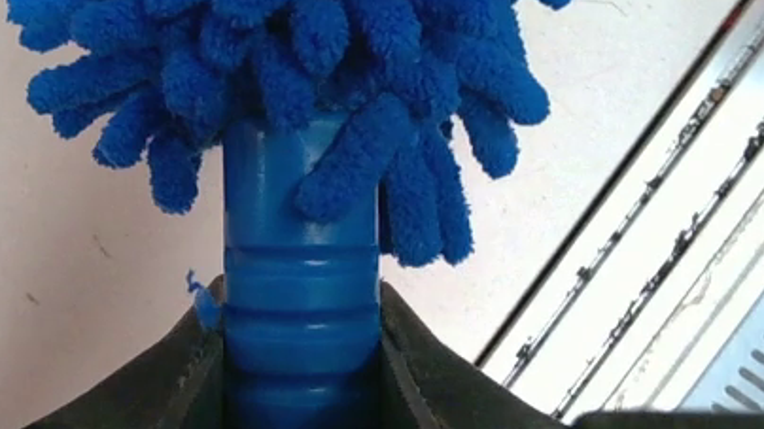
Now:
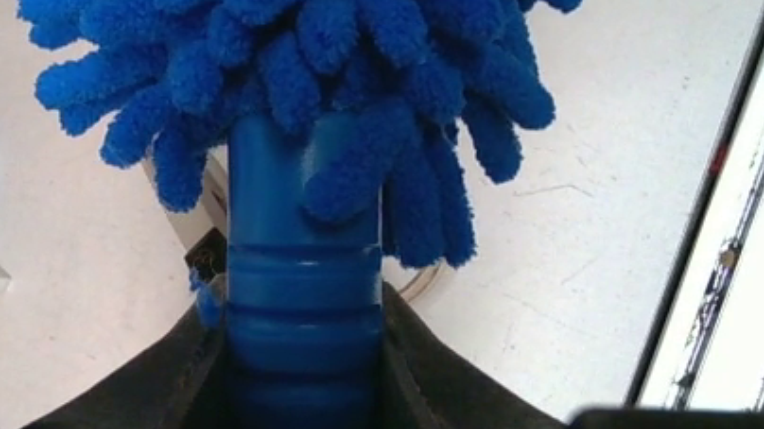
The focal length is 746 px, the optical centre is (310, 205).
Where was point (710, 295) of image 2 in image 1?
[694, 118]
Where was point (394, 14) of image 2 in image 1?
moved
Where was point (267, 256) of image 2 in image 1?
moved
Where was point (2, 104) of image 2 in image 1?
out of view
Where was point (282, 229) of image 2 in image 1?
moved
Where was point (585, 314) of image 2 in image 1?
[590, 111]
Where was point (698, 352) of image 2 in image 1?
[672, 160]
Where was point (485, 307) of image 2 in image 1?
hidden
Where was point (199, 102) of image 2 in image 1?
moved
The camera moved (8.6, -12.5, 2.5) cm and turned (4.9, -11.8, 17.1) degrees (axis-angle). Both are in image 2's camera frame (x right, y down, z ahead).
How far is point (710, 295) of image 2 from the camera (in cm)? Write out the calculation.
Match in image 1: (694, 118)
Lens distortion: small
With the camera's turn undone = (694, 118) rotated by (-4.9, 11.8, -17.1) degrees = (864, 27)
Shift in y = 27 - 295 = -268 px
Pixels from centre = 27 - 205 = -178 px
Depth = (focal length · move down - pixels from centre · move ahead) / shift = (746 · (-12.5) - (-178) · 2.5) / (-268) = (-9325 - (-445)) / (-268) = -8880 / (-268) = 33.1 cm
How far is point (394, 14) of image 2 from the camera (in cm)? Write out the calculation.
Match in image 1: it moved, so can't triangulate
Depth ≈ 9.6 cm
